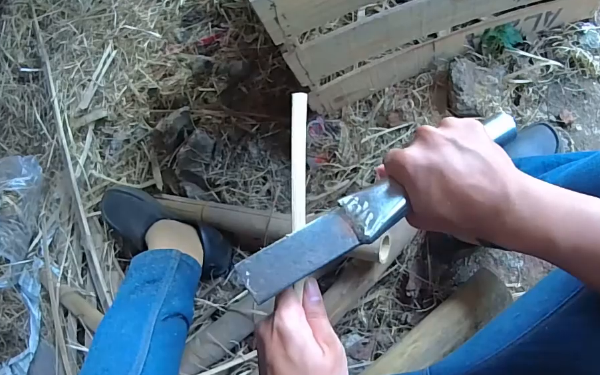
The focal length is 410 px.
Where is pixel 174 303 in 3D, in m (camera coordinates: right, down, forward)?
(-0.178, 0.156, 0.538)

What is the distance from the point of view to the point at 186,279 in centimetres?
57.6

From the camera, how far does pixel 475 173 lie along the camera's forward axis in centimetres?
28.5

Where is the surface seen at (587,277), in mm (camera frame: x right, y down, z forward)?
(197, 55, 225)

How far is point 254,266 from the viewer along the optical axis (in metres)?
0.30

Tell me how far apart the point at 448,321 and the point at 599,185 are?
290 millimetres

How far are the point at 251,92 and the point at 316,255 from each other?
0.52m

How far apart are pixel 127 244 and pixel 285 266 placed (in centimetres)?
56.8

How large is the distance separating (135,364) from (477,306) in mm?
456

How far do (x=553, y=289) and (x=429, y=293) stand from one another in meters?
0.28

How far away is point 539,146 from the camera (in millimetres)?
548

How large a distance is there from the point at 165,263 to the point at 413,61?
0.50 metres

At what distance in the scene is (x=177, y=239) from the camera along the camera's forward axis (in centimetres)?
62.3

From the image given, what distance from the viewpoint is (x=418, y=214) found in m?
0.31

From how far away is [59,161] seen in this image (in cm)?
82.3

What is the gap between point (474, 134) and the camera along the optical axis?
30.0 cm

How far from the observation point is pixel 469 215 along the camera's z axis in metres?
0.28

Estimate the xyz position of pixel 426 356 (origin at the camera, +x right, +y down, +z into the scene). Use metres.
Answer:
(0.173, 0.230, 0.509)
